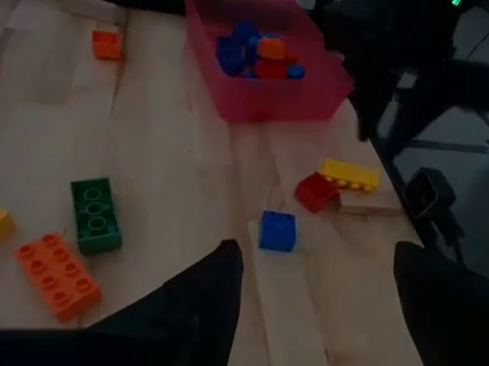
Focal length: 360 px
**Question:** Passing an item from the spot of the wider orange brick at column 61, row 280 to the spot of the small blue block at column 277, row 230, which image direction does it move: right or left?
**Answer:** right

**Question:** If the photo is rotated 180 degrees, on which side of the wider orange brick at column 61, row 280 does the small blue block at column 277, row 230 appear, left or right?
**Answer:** left

